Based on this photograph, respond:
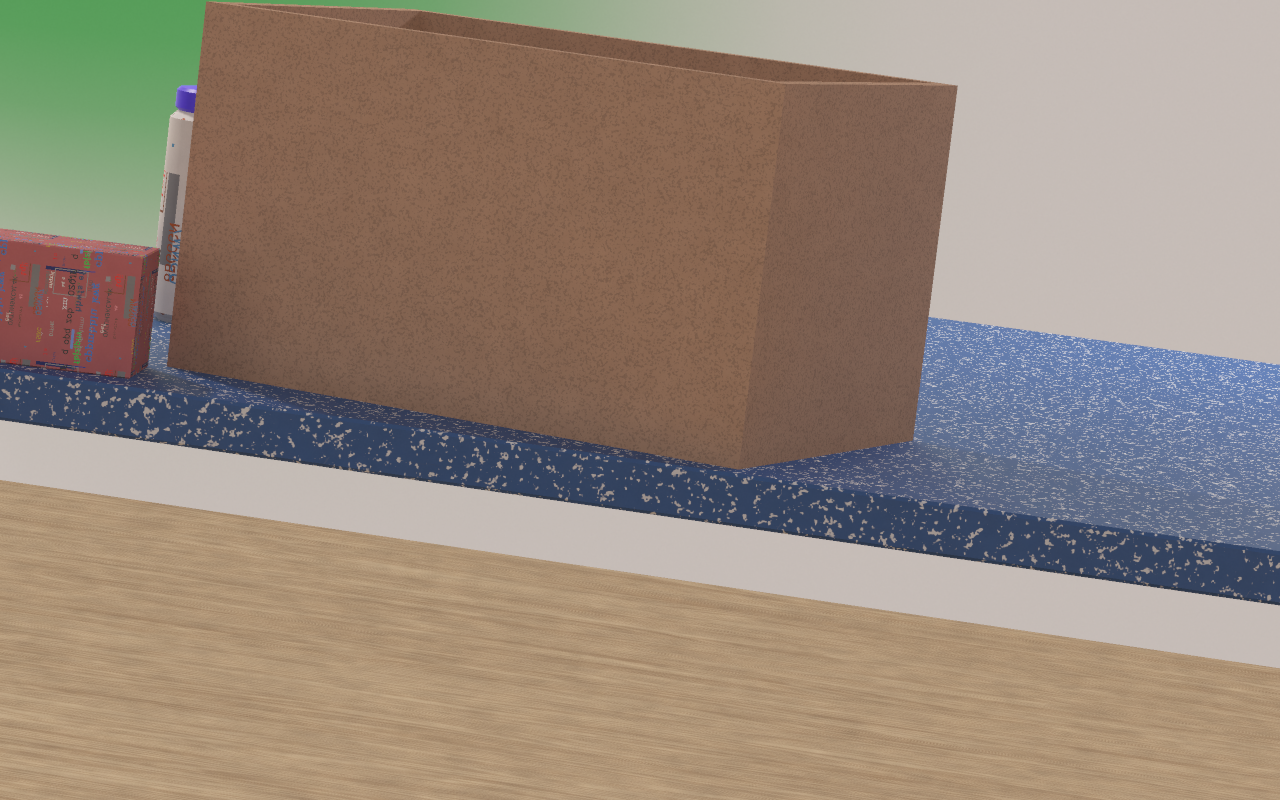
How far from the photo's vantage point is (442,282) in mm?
2801

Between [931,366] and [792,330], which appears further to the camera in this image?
[931,366]

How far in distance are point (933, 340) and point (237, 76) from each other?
0.885m

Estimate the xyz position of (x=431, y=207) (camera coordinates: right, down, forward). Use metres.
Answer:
(-0.122, -0.112, 2.802)

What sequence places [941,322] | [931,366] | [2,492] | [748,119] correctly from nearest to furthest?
[748,119] < [931,366] < [941,322] < [2,492]

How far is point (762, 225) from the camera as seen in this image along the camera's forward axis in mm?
2711

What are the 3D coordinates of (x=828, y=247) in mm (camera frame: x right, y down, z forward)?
(109, -89, 2793)

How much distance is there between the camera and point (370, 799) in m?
5.600

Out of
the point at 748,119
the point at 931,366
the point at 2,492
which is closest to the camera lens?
the point at 748,119

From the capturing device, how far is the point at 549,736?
6.114 m

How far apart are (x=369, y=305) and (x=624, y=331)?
0.167 m

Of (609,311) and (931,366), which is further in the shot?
(931,366)

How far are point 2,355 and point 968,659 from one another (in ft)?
14.409

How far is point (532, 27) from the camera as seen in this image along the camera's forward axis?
119.82 inches

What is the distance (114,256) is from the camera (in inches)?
110.09

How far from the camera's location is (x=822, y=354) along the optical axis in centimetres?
281.0

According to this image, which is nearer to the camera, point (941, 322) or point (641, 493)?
point (641, 493)

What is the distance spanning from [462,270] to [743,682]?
3.915 m

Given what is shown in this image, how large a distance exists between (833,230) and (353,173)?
0.932 feet

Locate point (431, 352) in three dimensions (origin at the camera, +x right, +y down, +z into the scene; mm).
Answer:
(-122, -28, 2807)

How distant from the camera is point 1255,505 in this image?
9.328 feet

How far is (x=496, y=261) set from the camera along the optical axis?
278.5cm

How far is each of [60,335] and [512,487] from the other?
11.36 inches
